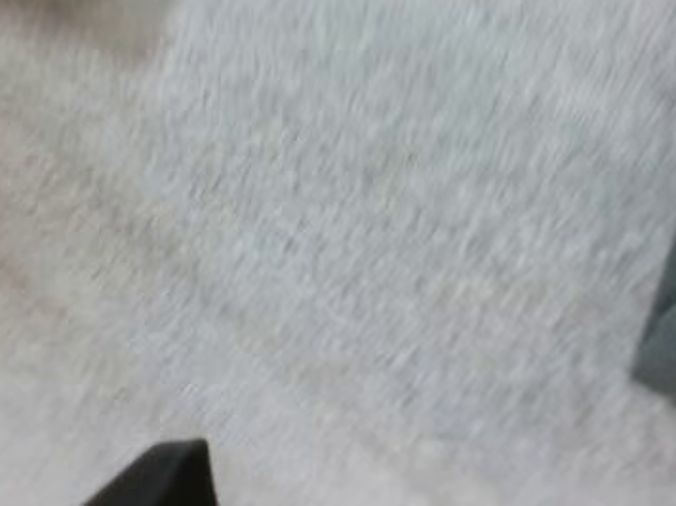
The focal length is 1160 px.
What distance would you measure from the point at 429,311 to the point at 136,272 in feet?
0.38

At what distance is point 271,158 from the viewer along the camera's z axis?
367 mm

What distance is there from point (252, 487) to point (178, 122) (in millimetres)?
122

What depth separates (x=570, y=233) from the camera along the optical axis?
30.4 cm

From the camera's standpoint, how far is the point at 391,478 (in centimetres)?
33.8

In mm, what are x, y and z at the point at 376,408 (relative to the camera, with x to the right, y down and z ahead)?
(11, 45, 341)

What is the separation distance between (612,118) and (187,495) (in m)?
0.22

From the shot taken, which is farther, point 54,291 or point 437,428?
point 54,291

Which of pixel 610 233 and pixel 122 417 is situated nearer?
pixel 610 233

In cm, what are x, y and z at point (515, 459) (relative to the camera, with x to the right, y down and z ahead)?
(4.8, 5.6, 31.3)

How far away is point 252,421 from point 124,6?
0.15 metres

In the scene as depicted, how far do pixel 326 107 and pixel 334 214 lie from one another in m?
0.03

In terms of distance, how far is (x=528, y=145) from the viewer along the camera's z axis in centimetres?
31.1

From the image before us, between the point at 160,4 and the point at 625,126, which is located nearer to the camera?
the point at 625,126

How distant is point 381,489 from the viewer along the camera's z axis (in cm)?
34.0

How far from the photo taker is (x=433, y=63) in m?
0.33

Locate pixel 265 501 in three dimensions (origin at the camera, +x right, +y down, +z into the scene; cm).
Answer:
(-2.2, 7.7, 36.5)

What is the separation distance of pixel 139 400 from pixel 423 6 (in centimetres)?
16.3

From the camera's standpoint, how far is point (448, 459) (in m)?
0.33

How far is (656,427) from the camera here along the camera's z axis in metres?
0.29

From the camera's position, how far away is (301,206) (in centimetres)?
35.9
